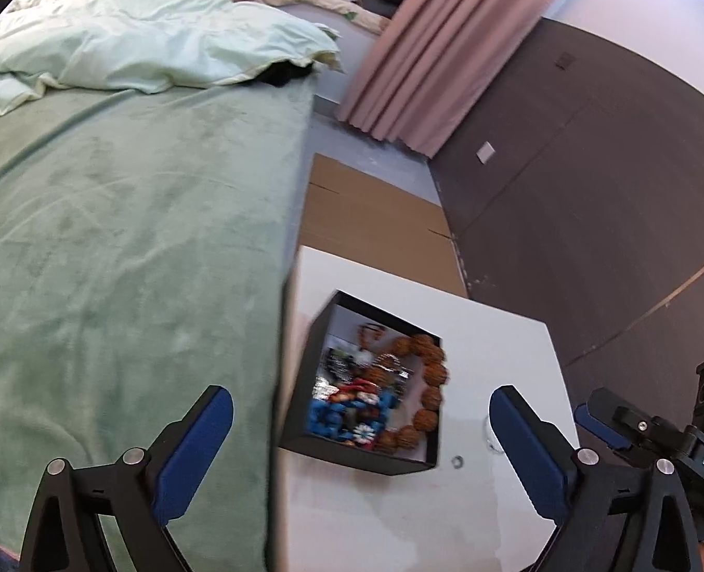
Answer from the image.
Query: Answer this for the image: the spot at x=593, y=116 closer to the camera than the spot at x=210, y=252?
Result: no
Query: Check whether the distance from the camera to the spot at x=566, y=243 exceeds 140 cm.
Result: no
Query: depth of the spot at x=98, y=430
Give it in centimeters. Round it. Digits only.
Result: 15
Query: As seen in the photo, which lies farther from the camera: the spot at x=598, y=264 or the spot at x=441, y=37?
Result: spot at x=441, y=37
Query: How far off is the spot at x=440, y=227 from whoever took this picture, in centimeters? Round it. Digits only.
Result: 142
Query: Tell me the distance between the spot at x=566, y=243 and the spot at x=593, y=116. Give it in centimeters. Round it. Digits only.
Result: 50
